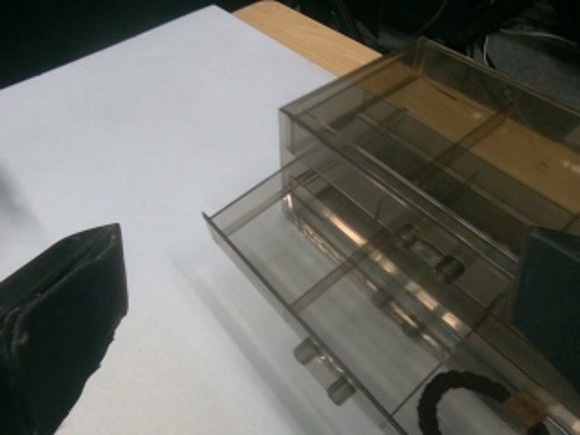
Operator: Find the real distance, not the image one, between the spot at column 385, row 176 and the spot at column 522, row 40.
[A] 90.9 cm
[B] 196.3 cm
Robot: B
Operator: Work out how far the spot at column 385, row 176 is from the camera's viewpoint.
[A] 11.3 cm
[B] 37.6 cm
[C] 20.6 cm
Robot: C
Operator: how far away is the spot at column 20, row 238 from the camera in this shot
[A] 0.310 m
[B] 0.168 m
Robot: A
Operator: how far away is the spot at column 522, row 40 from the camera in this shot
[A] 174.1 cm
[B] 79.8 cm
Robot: A
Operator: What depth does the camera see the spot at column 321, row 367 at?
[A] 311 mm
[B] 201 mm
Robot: B
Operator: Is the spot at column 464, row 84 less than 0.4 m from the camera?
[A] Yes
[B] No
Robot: A
